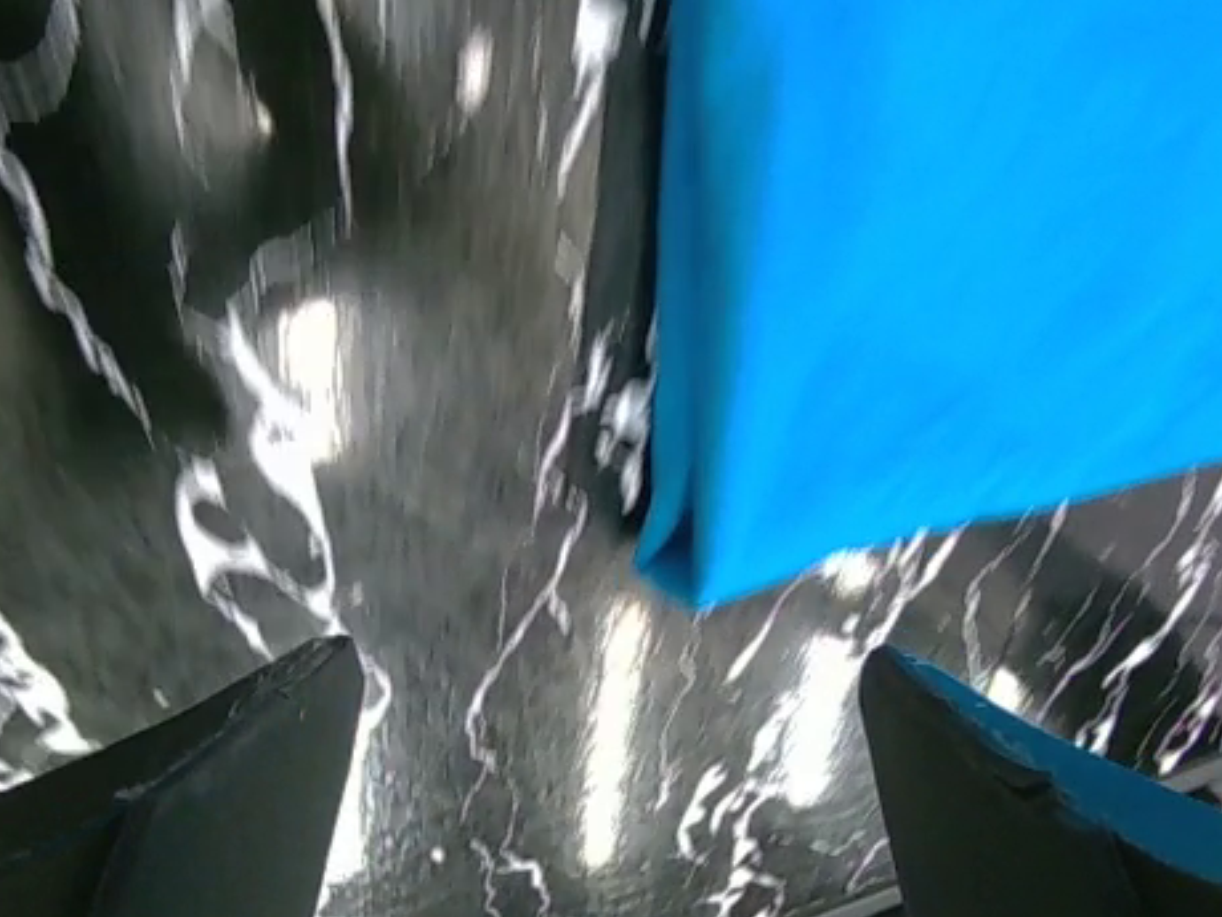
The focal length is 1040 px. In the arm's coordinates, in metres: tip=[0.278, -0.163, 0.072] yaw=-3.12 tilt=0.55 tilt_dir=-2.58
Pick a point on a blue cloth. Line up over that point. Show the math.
Blue cloth: pixel (1058, 187)
Spot straight below the gripper: (459, 475)
Offset right in the image: about 0.131 m
Offset up in the image: about 0.041 m
Image right, in the arm's axes = (cos(yaw), sin(yaw)) = (cos(-3.12), sin(-3.12)) = (-1.000, -0.022)
Image up, in the arm's axes = (-sin(yaw), cos(yaw)) = (0.022, -1.000)
Move = offset right * image right + offset up * image up = 0.131 * (-1.000, -0.022) + 0.041 * (0.022, -1.000) = (-0.130, -0.044) m
New position = tip + move = (0.278, -0.163) + (-0.130, -0.044) = (0.148, -0.207) m
Length of the move = sqrt((-0.130)^2 + (-0.044)^2) = 0.137 m
Lined up before the move (within 0.02 m)? 0.137 >= 0.02, so no
